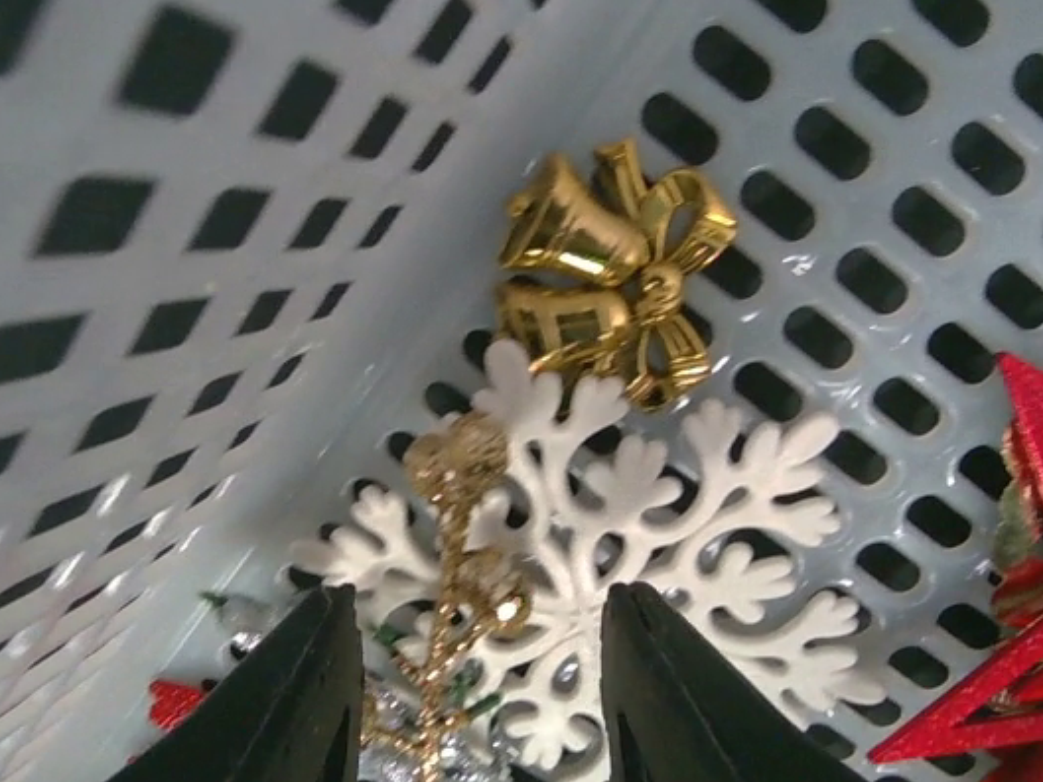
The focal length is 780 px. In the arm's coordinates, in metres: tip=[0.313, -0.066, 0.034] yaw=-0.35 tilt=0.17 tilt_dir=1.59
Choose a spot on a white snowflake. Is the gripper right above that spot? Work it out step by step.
White snowflake: pixel (600, 536)
Going straight down, the gripper lands at: (485, 579)
Error right in the image ~ 0.015 m
Error up in the image ~ 0.005 m
Image right, in the arm's axes = (cos(yaw), sin(yaw)) = (cos(-0.35), sin(-0.35)) = (0.939, -0.343)
Image up, in the arm's axes = (-sin(yaw), cos(yaw)) = (0.343, 0.939)
Move = error right * image right + error up * image up = 0.015 * (0.939, -0.343) + 0.005 * (0.343, 0.939) = (0.016, 0.000) m
New position = tip + move = (0.313, -0.066) + (0.016, 0.000) = (0.329, -0.066) m
Distance to move = sqrt(0.016**2 + 0.000**2) = 0.016 m
Lined up (within 0.02 m)? 0.016 < 0.02, so yes
